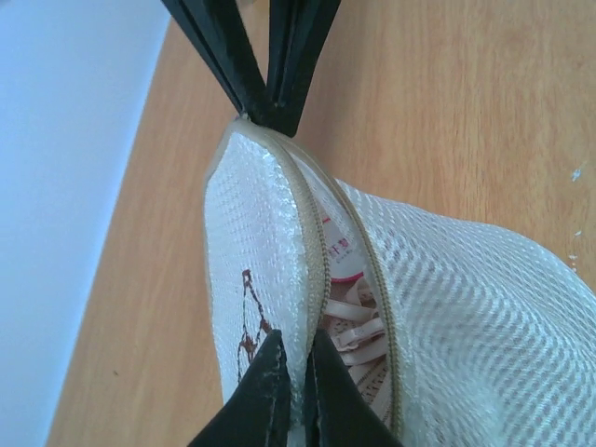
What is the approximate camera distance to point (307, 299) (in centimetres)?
8.8

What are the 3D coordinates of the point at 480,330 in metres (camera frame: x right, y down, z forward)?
(0.092, 0.054, 0.179)

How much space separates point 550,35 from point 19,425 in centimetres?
71.9

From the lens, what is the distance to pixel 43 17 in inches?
21.40

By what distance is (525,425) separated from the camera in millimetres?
166

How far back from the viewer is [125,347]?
17.41 inches

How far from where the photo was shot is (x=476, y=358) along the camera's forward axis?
17.7cm

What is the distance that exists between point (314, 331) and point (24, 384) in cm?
60.0

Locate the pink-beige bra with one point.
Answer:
(358,321)

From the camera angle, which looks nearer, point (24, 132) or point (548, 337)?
point (548, 337)

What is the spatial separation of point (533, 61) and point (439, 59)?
0.219 ft

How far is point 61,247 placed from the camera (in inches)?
21.58

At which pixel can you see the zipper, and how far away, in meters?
(318, 280), 0.093 meters

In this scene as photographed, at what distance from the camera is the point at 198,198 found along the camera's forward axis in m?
0.437

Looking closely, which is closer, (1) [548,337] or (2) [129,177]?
(1) [548,337]

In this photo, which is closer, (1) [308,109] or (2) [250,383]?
(2) [250,383]

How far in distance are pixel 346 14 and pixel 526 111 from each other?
216 millimetres

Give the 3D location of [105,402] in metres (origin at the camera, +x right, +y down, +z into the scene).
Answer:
(-0.228, 0.219, 0.434)

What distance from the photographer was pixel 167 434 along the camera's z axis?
350 millimetres
